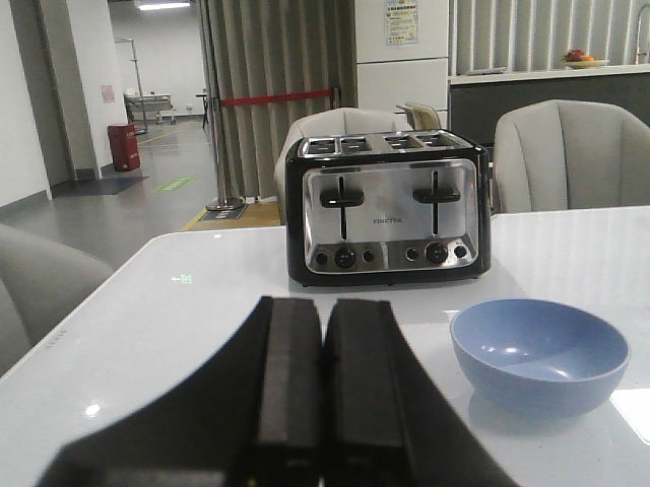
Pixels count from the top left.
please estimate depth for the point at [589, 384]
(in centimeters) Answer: approximately 34.8 cm
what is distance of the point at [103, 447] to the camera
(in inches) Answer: approximately 2.5 in
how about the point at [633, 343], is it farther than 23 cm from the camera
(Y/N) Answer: Y
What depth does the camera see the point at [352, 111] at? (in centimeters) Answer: approximately 161.4 cm
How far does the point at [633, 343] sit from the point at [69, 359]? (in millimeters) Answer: approximately 576 mm
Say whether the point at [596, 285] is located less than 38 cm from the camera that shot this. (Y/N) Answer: N
